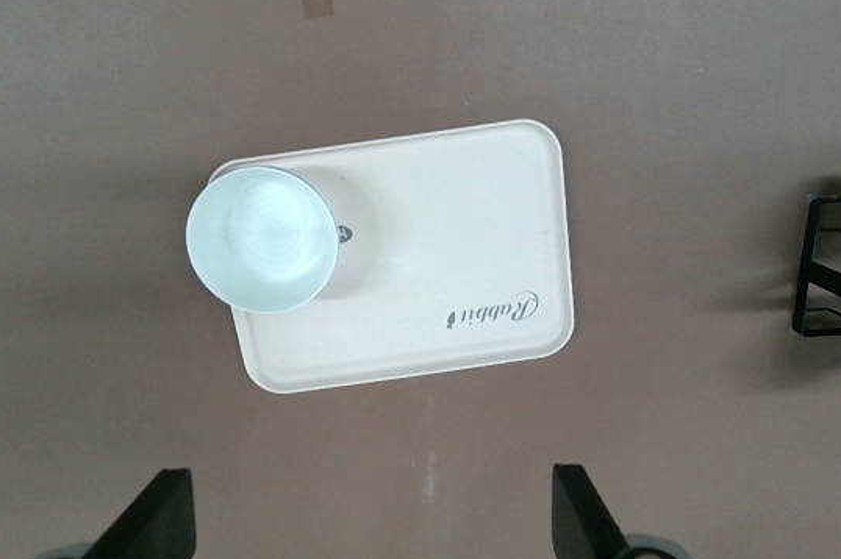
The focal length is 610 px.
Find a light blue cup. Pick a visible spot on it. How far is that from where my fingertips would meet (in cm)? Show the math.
Where the fingertips would meet: at (376, 477), depth ≈ 16.4 cm
Light blue cup: at (261, 227), depth ≈ 51.6 cm
Ahead = object depth - fingertip depth = 51.6 - 16.4 = 35.2 cm
Right of the fingertips ≈ -11.9 cm
Down from the fingertips ≈ -8.1 cm
Distance = √(ahead² + right² + down²) = √(35.2² + (-11.9)² + (-8.1)²) = 38.0 cm
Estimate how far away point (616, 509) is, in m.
0.622
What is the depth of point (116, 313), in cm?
54.9
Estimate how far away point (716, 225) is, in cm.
54.8
